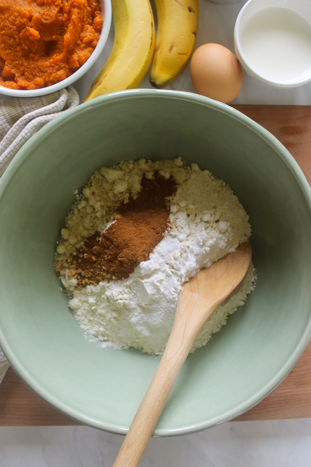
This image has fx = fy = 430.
What is the longest dimension of the ground cinnamon?
1) 5 centimetres 2) 8 centimetres 3) 12 centimetres
3

In three-dimensional space, how far apart are the brown egg at pixel (216, 72) and the ground cinnamon at pixel (127, 235)?
1) 15 centimetres 2) 11 centimetres
1

Would you mind estimating how wide the brown egg is?
1) 4 centimetres 2) 3 centimetres 3) 9 centimetres 4) 6 centimetres
1

